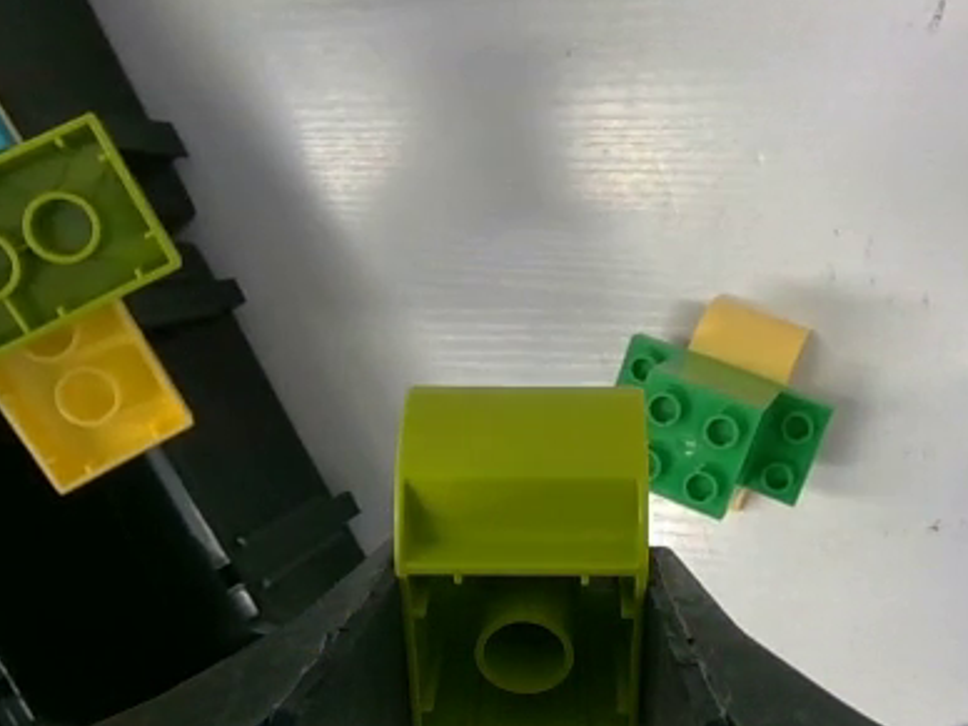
If the image were spun a whole turn in its own plane, would the lime green brick near 520,480 lie to the right or left of the yellow brick near 86,392? Format: JSON Answer: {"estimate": "right"}
Knock the lime green brick near 520,480 into the yellow brick near 86,392: which way does the yellow brick near 86,392 go on camera, left or right? Format: JSON Answer: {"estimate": "left"}
If depth is the z coordinate along the optical axis, pointing away from the lens, is the depth of the yellow brick near 86,392 higher than that of the lime green brick near 520,480? Format: JSON Answer: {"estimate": "yes"}
